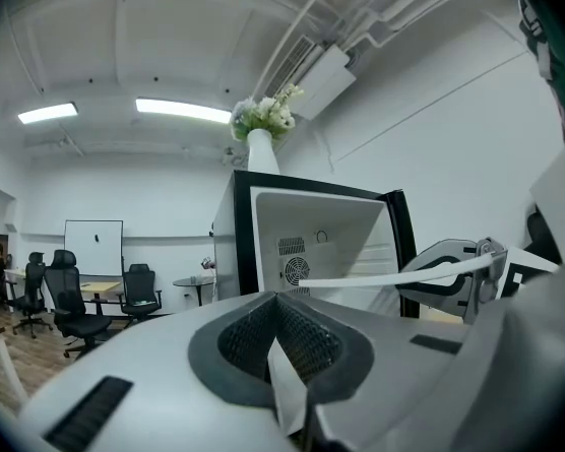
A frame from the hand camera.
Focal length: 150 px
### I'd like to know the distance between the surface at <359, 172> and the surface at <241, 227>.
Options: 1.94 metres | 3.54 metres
1.94 metres

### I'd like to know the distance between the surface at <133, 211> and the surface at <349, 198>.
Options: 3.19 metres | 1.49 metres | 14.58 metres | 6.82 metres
3.19 metres

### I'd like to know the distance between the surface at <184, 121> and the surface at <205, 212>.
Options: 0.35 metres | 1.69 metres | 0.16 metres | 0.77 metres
1.69 metres

